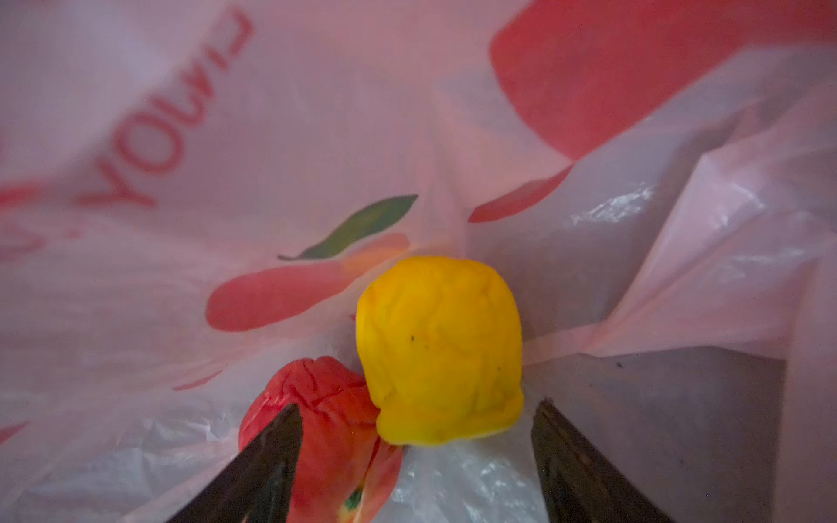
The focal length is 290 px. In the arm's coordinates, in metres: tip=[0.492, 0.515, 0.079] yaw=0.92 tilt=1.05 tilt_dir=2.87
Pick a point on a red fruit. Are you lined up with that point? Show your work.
Red fruit: at (330, 421)
Going straight down, the gripper lands at: (419, 421)
Error right in the picture ≈ -0.036 m
Error up in the picture ≈ 0.000 m
Picture right, in the arm's axes = (cos(yaw), sin(yaw)) = (cos(0.92), sin(0.92)) = (0.606, 0.796)
Picture up, in the arm's axes = (-sin(yaw), cos(yaw)) = (-0.796, 0.606)
Move = error right × picture right + error up × picture up = -0.036 × (0.606, 0.796) + 0.000 × (-0.796, 0.606) = (-0.022, -0.029) m
Goal = tip + move = (0.492, 0.515) + (-0.022, -0.029) = (0.470, 0.486) m
Distance to move = √((-0.022)² + (-0.029)²) = 0.036 m
Lined up (within 0.02 m)? 0.036 ≥ 0.02, so no
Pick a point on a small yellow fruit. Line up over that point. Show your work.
Small yellow fruit: at (439, 349)
Going straight down, the gripper lands at: (419, 421)
Error right in the picture ≈ 0.011 m
Error up in the picture ≈ 0.020 m
Picture right, in the arm's axes = (cos(yaw), sin(yaw)) = (cos(0.92), sin(0.92)) = (0.606, 0.796)
Picture up, in the arm's axes = (-sin(yaw), cos(yaw)) = (-0.796, 0.606)
Move = error right × picture right + error up × picture up = 0.011 × (0.606, 0.796) + 0.020 × (-0.796, 0.606) = (-0.009, 0.021) m
Goal = tip + move = (0.492, 0.515) + (-0.009, 0.021) = (0.483, 0.536) m
Distance to move = √((-0.009)² + 0.021²) = 0.023 m
Already lined up (within 0.02 m)? 0.023 ≥ 0.02, so no
